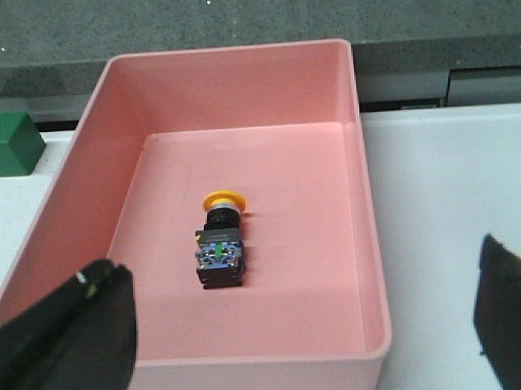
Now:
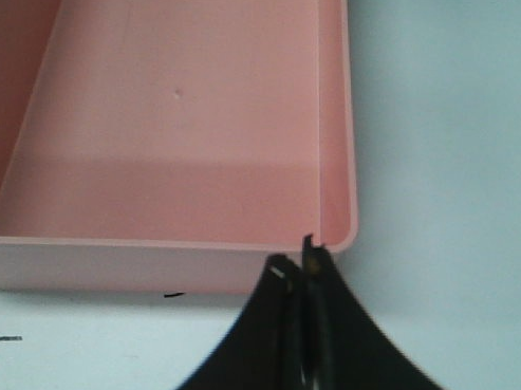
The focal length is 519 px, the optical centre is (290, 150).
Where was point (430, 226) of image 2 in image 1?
[468, 341]
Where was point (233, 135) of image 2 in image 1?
[280, 269]
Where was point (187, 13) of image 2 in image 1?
[236, 170]
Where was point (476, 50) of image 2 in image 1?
[488, 178]
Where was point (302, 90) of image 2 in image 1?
[337, 225]
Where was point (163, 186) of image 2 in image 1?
[221, 319]
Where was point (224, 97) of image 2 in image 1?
[270, 237]
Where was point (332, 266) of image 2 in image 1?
on the gripper
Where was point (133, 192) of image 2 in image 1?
[196, 327]
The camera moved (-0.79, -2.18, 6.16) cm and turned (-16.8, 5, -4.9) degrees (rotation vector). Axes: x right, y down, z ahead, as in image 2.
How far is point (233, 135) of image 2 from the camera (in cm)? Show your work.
Match in image 1: (280, 269)
Lens distortion: small
Corrected for the turn = (280, 269) rotated by (16.8, -5, 4.9) degrees = (231, 112)
Parallax in y = 112 - 135 = -23 px
Pixels from centre = 112 - 150 = -38 px
Depth = (focal length * move down - pixels from centre * move ahead) / parallax = (519 * (-2.18) - (-38) * 6.16) / (-23) = (-1131.42 - (-234.08)) / (-23) = -897.34 / (-23) = 39.0 cm
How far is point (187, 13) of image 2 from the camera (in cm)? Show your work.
Match in image 1: (236, 170)
Lens distortion: small
Corrected for the turn = (236, 170) rotated by (16.8, -5, 4.9) degrees = (192, 7)
Parallax in y = 7 - 13 = -6 px, too small to triangulate
Depth: about 44.5 cm
